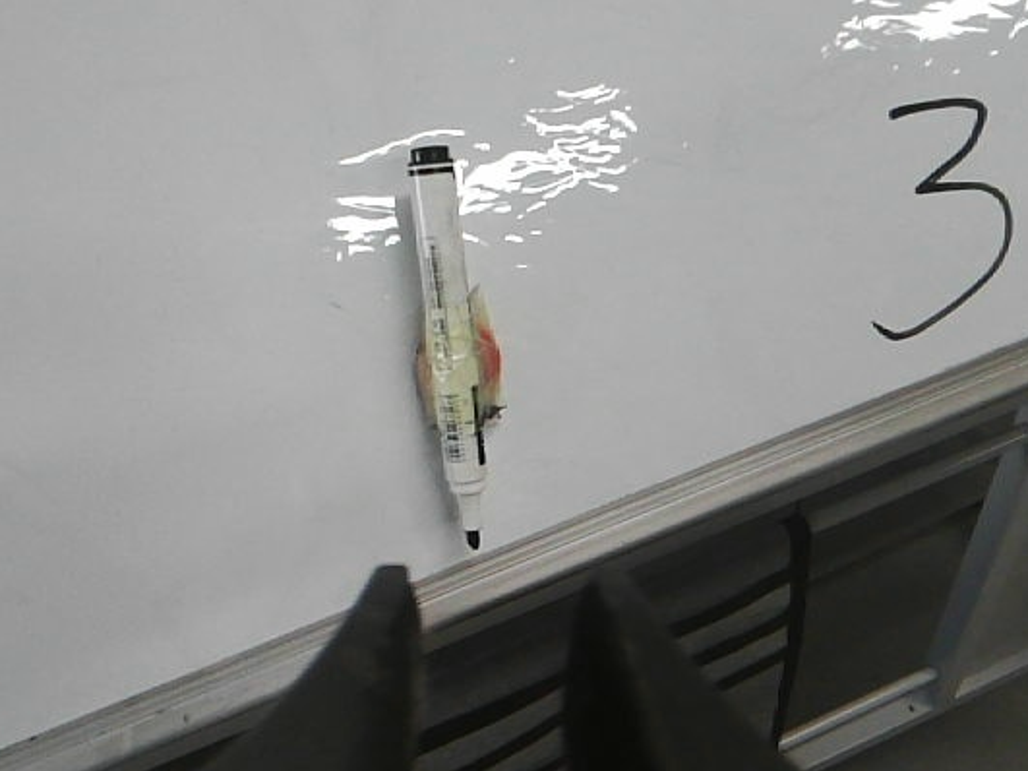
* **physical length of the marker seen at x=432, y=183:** 136 millimeters
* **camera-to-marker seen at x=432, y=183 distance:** 307 millimeters
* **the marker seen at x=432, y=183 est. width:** 17 millimeters
